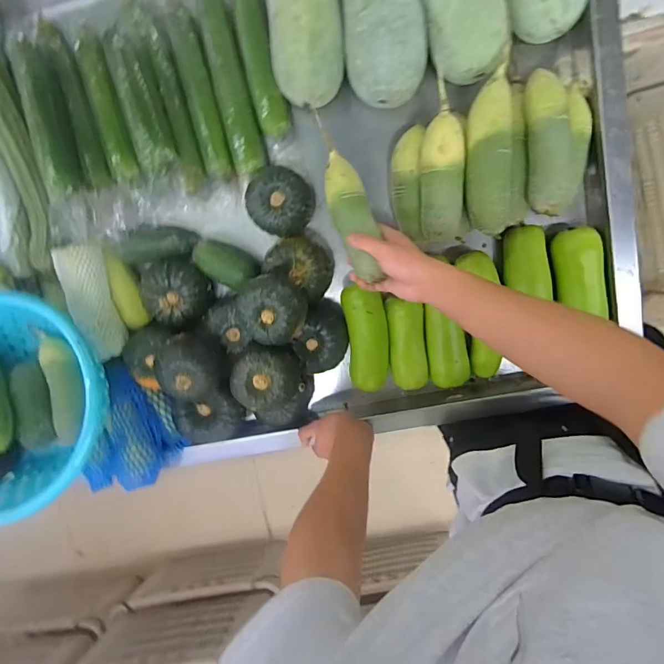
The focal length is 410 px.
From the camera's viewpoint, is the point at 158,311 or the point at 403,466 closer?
the point at 158,311

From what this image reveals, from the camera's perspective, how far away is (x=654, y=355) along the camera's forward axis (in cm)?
35.6

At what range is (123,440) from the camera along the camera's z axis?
0.68 meters

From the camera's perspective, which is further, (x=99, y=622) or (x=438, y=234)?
(x=99, y=622)

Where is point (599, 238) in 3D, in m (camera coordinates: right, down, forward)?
(0.398, -0.140, 0.611)

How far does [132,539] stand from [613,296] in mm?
1745

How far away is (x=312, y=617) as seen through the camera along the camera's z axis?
1.099ft

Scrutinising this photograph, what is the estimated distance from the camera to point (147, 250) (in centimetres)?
67.1

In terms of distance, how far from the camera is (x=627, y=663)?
18.5cm

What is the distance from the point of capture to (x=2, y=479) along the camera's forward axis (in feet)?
2.02

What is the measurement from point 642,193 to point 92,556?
2.12 m

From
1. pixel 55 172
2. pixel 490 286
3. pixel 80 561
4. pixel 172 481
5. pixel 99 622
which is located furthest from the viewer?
pixel 172 481

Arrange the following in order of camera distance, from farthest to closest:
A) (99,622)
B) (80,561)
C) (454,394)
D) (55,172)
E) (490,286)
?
1. (80,561)
2. (99,622)
3. (454,394)
4. (55,172)
5. (490,286)

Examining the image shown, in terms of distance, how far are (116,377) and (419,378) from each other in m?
0.50

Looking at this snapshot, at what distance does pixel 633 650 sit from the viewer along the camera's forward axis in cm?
18.8

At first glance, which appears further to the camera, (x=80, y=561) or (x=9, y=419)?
(x=80, y=561)

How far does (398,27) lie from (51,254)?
0.60 metres

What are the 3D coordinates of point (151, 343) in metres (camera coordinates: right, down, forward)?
(-0.294, 0.019, 0.669)

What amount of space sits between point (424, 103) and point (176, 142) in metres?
0.39

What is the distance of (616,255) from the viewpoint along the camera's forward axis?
0.61m

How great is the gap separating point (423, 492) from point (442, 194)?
1.06m

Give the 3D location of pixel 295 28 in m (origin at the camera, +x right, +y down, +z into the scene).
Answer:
(-0.049, -0.401, 0.543)

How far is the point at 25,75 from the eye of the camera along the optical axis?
21.94 inches
